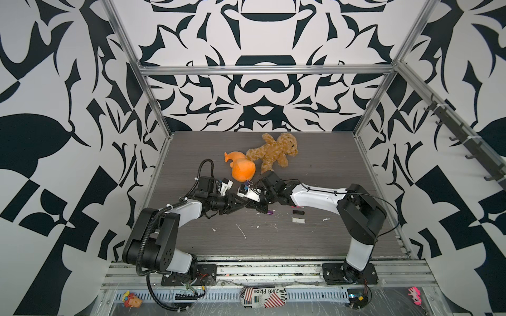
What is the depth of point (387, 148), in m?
1.000
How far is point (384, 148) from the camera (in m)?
1.012
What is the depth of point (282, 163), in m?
1.057
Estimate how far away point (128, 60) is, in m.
0.886
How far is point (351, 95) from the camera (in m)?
1.075
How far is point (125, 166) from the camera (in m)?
0.882
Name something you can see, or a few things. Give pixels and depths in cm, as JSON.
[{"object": "orange plush fish toy", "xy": [244, 169], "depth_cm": 96.2}, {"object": "brown teddy bear", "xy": [278, 149], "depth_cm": 106.1}, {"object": "white paper tag", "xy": [303, 221], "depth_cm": 88.5}]
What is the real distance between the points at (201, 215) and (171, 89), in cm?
69.6
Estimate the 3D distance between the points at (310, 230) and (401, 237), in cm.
42.0
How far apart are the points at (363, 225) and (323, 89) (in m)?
0.776
